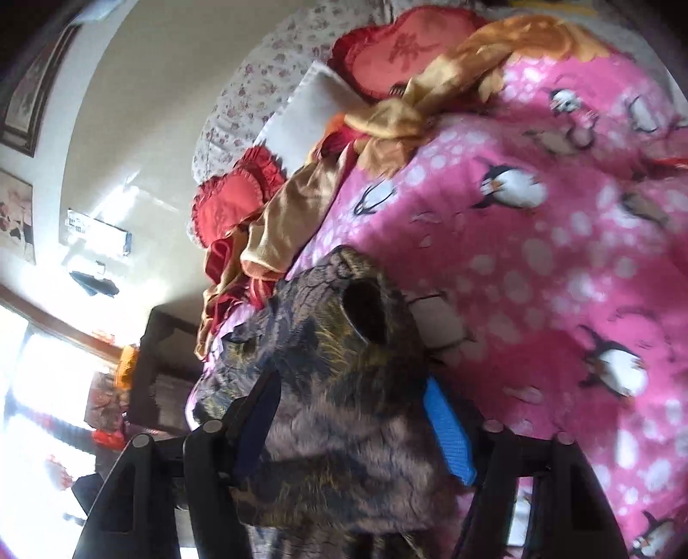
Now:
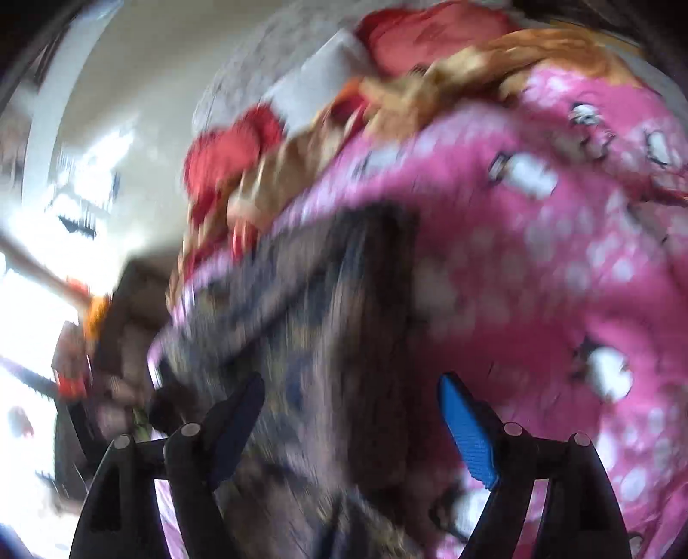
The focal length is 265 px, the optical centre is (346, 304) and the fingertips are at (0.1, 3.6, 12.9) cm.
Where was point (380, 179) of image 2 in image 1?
[380, 213]
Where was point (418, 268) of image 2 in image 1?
[424, 300]
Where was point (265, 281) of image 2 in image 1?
[285, 325]
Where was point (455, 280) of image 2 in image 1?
[462, 307]
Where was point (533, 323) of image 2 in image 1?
[543, 338]
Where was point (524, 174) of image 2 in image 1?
[514, 187]
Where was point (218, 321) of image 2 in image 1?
[247, 366]
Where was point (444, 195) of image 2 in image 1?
[441, 221]
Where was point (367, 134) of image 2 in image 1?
[360, 169]
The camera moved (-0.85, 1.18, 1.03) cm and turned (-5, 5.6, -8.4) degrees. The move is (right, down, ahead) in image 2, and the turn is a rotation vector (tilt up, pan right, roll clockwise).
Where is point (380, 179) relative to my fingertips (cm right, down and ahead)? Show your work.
Same point in image 1: (380, 213)
Lens distortion: too large to triangulate
Estimated depth ≈ 19.2 cm
Right of the camera ≈ 2.7 cm
Down from the camera ≈ -9.9 cm
From the fingertips = (right, down, depth) - fingertips = (2.7, -9.9, 19.2) - (0.1, 3.6, 12.9) = (2.6, -13.5, 6.3) cm
Between the fingers? no
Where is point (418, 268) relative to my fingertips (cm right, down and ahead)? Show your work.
Same point in image 1: (424, 300)
Lens distortion: too large to triangulate
Estimated depth ≈ 15.3 cm
Right of the camera = (x - centre x) · depth / focal length = (418 - 346) · 15.3 / 265 = 4.2 cm
Down from the camera = (y - centre y) · depth / focal length = (268 - 304) · 15.3 / 265 = -2.1 cm
From the fingertips = (right, down, depth) - fingertips = (4.2, -2.1, 15.3) - (0.1, 3.6, 12.9) = (4.1, -5.7, 2.4) cm
Between the fingers? no
